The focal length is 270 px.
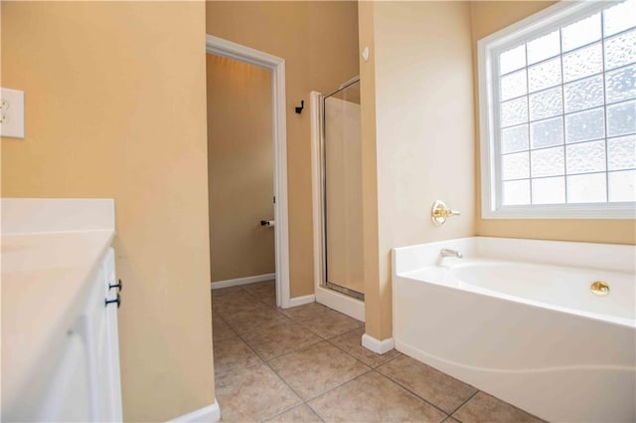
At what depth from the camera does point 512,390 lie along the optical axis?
3.91ft

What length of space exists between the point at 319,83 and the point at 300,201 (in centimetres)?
117

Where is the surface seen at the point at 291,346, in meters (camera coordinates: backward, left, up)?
(-1.76, 0.17, -0.87)

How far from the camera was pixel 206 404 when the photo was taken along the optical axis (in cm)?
112

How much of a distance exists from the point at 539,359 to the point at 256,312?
1957 millimetres

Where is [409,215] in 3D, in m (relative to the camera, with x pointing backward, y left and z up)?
(-1.77, -0.60, -0.03)

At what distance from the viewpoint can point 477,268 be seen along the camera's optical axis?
6.21 feet

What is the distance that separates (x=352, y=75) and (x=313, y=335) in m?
2.53

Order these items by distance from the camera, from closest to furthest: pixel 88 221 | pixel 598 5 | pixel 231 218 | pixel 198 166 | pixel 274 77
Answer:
pixel 88 221, pixel 198 166, pixel 598 5, pixel 274 77, pixel 231 218

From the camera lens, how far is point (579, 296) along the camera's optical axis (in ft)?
5.25

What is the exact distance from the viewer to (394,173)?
5.57ft

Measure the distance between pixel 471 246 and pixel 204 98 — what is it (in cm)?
211

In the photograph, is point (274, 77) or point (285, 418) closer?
point (285, 418)

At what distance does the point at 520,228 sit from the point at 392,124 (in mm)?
1277

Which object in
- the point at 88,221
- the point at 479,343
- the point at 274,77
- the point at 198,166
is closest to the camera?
the point at 88,221

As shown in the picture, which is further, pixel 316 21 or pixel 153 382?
pixel 316 21

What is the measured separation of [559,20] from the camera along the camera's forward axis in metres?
1.84

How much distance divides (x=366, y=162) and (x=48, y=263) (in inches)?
59.5

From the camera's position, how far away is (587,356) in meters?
1.00

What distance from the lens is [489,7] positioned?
213cm

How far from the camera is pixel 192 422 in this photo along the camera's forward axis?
42.5 inches

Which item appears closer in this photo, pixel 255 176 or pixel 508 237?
pixel 508 237

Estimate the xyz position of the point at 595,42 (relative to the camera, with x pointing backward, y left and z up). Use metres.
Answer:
(-1.72, -1.75, 1.07)
